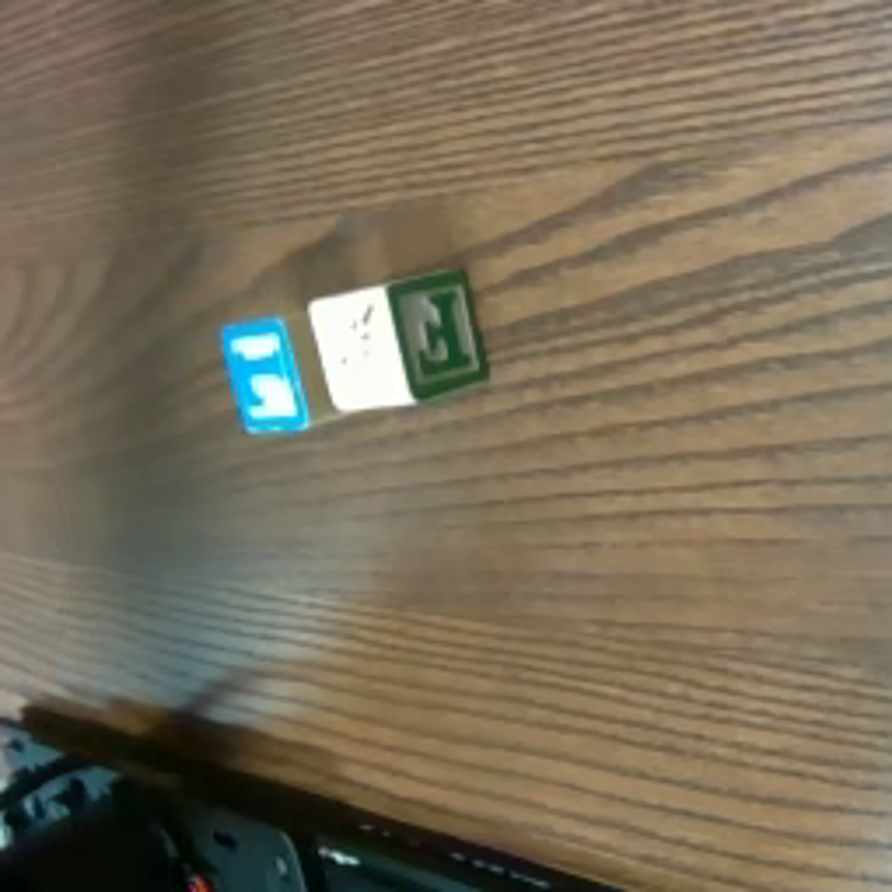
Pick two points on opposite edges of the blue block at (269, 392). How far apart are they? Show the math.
Actual size ≈ 3.0 cm
Edge pixels: (250, 323), (280, 431)
Size in the image = √((280 - 250)² + (431 - 323)²) = 112 px
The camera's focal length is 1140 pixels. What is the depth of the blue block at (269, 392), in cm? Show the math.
Distance = focal length · actual size / size in the image = 1140 · 3.0 / 112 = 30.5 cm
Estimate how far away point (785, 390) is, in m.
0.253
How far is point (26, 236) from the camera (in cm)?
41.9
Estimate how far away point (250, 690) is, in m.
0.435
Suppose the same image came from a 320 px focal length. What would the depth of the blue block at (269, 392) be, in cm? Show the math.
Distance = focal length · actual size / size in the image = 320 · 3.0 / 112 = 8.6 cm
